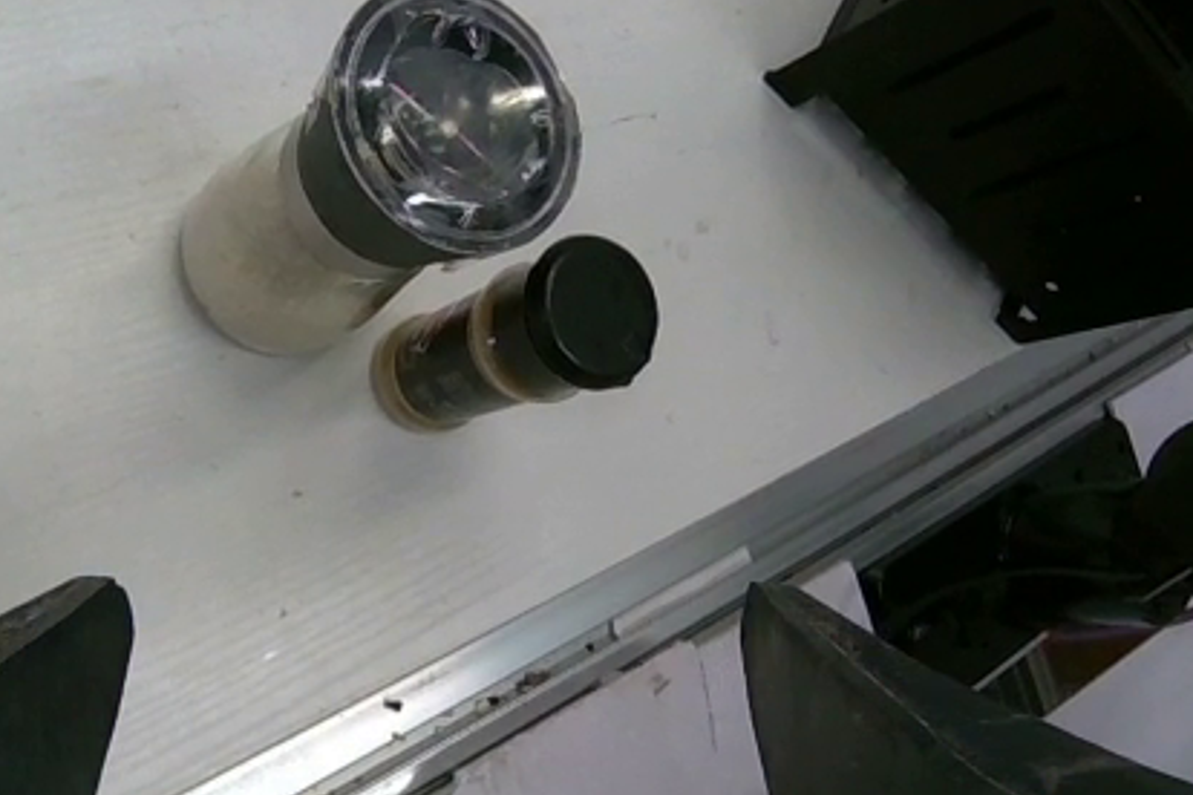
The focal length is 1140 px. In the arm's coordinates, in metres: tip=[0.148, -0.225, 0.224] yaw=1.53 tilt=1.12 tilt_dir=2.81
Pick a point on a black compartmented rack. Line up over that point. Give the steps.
Black compartmented rack: at (1073, 36)
Going straight down, the gripper lands at: (84, 627)
Offset right in the picture ≈ 0.295 m
Offset up in the picture ≈ 0.207 m
Picture right, in the arm's axes = (cos(yaw), sin(yaw)) = (cos(1.53), sin(1.53)) = (0.041, 0.999)
Picture up, in the arm's axes = (-sin(yaw), cos(yaw)) = (-0.999, 0.041)
Move = offset right × picture right + offset up × picture up = 0.295 × (0.041, 0.999) + 0.207 × (-0.999, 0.041) = (-0.195, 0.303) m
Goal = tip + move = (0.148, -0.225) + (-0.195, 0.303) = (-0.047, 0.078) m
Length of the move = √((-0.195)² + 0.303²) = 0.360 m
Lined up before the move (within 0.02 m)? 0.360 ≥ 0.02, so no
